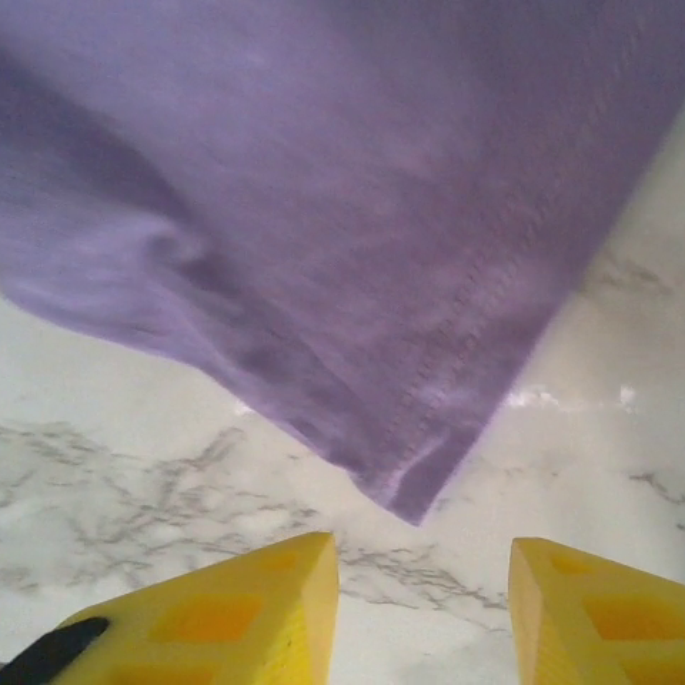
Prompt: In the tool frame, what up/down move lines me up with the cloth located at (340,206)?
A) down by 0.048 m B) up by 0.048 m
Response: B)

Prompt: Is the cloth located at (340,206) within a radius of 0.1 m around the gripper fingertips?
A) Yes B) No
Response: A)

